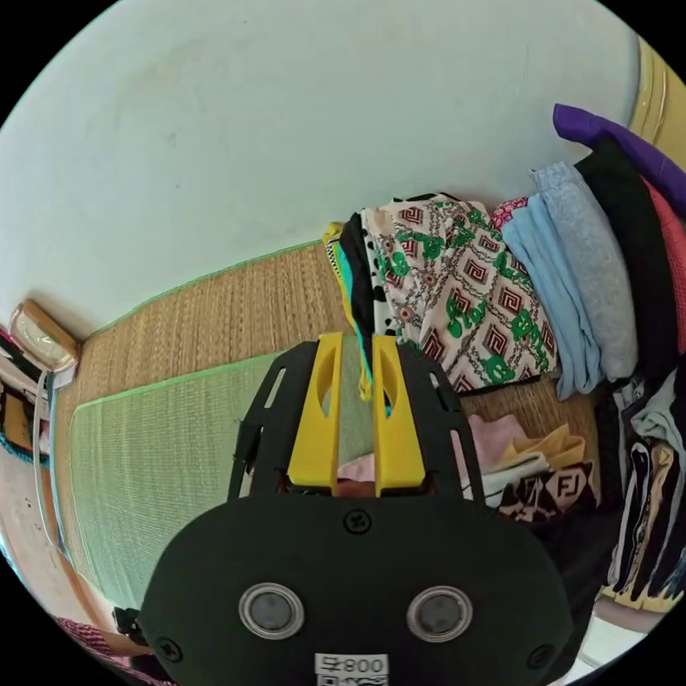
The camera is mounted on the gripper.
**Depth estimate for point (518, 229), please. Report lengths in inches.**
11.9

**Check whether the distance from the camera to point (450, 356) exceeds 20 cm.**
yes

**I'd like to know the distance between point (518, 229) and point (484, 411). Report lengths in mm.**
309

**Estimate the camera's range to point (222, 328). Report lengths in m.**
0.418

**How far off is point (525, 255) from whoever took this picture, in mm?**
299

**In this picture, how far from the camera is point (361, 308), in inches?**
12.7

